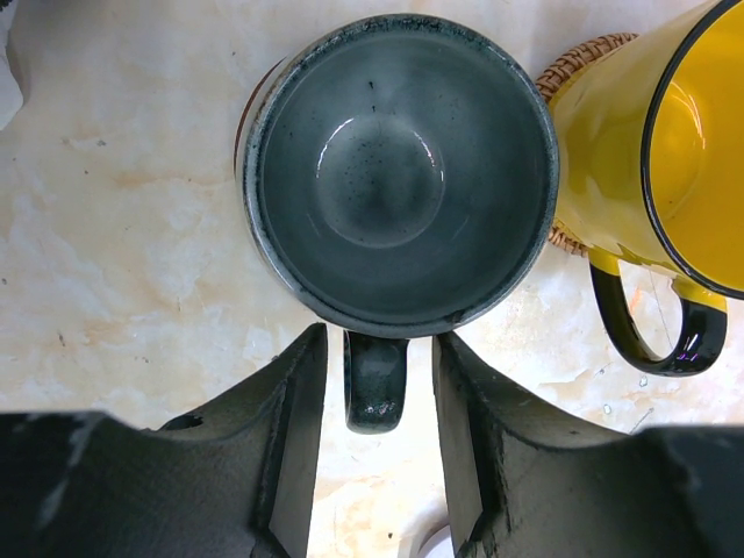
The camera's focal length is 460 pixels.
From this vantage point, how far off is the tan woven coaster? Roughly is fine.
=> 19 cm
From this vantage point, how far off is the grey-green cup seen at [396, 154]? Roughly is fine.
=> 13 cm
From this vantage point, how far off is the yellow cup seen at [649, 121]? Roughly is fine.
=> 12 cm
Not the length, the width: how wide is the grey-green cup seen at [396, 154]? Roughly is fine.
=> 8 cm
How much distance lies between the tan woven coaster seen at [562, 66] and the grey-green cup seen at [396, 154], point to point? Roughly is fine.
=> 11 cm
